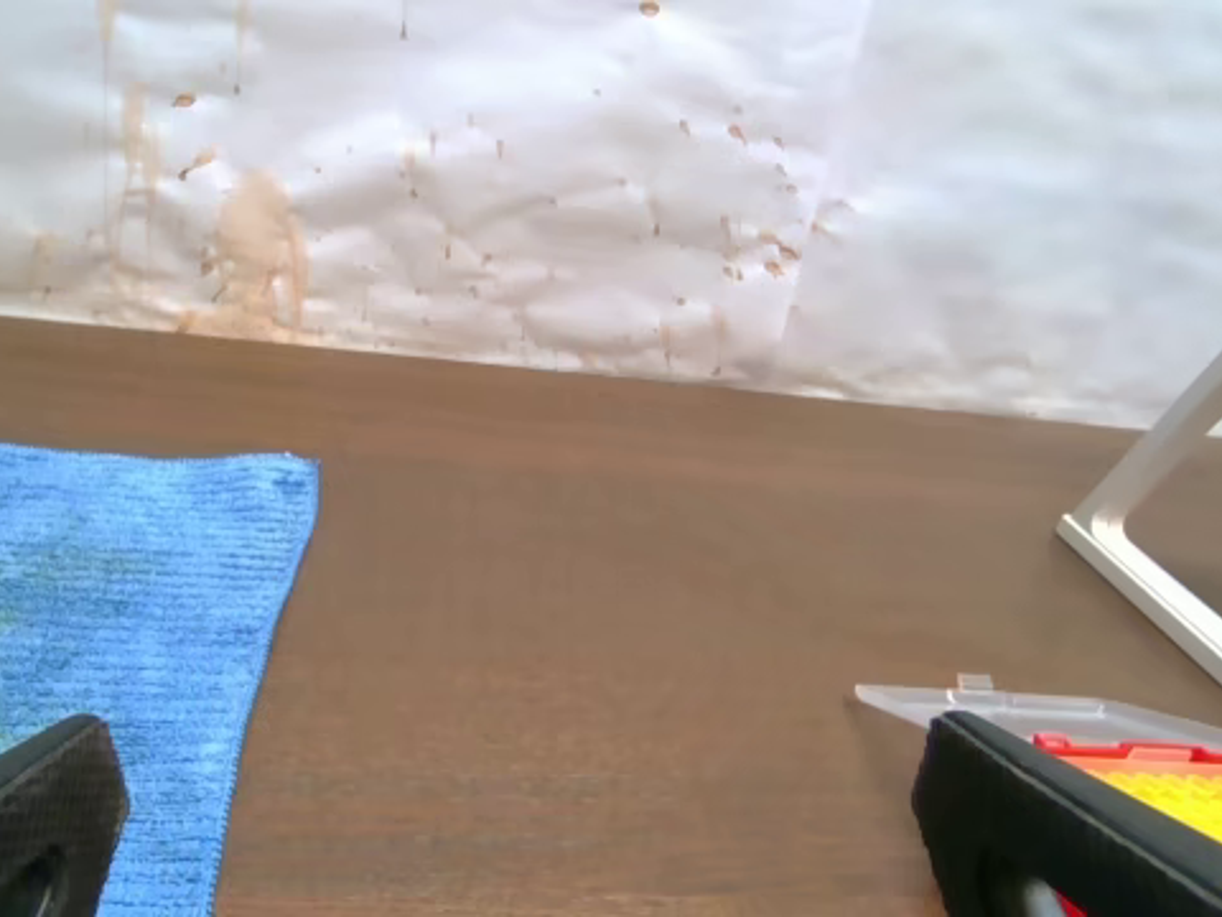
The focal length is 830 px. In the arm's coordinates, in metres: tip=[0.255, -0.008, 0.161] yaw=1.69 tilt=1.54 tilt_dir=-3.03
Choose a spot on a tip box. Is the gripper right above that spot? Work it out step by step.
Tip box: pixel (1205, 780)
Going straight down, the gripper lands: below the image
Offset right in the image ~ 0.238 m
Offset up in the image ~ 0.129 m
Image right, in the arm's axes = (cos(yaw), sin(yaw)) = (cos(1.69), sin(1.69)) = (-0.119, 0.993)
Image up, in the arm's axes = (-sin(yaw), cos(yaw)) = (-0.993, -0.119)
Move = offset right * image right + offset up * image up = 0.238 * (-0.119, 0.993) + 0.129 * (-0.993, -0.119) = (-0.156, 0.221) m
Target = tip + move = (0.255, -0.008) + (-0.156, 0.221) = (0.099, 0.213) m
Distance to move = sqrt((-0.156)**2 + 0.221**2) = 0.271 m
Lined up (within 0.02 m)? 0.271 >= 0.02, so no
